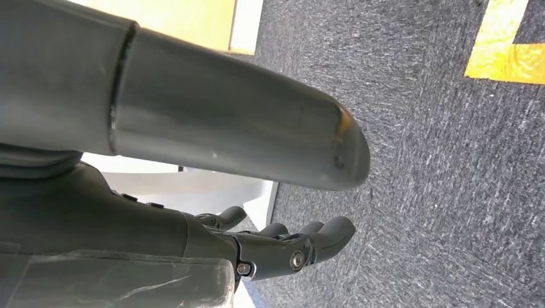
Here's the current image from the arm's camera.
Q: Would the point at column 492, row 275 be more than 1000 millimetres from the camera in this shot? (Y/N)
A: N
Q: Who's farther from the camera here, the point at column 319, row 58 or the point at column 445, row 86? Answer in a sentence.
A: Of the point at column 319, row 58 and the point at column 445, row 86, the one sitting further away is the point at column 319, row 58.
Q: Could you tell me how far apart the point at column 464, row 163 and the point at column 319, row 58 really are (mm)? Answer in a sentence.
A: A straight line from the point at column 464, row 163 to the point at column 319, row 58 would be 691 millimetres long.
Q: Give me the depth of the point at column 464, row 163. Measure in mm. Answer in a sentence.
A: The z-distance from the camera to the point at column 464, row 163 is 628 millimetres.
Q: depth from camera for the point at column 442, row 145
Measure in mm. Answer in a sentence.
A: The camera's distance to the point at column 442, row 145 comes out to 673 millimetres.
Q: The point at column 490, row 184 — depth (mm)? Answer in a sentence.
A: In this image, the depth of the point at column 490, row 184 is roughly 584 millimetres.
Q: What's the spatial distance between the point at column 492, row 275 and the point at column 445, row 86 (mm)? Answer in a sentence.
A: As the crow flies, the point at column 492, row 275 to the point at column 445, row 86 is 434 millimetres.
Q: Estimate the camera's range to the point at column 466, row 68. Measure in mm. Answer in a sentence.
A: The estimated depth of the point at column 466, row 68 from the camera is 626 millimetres.
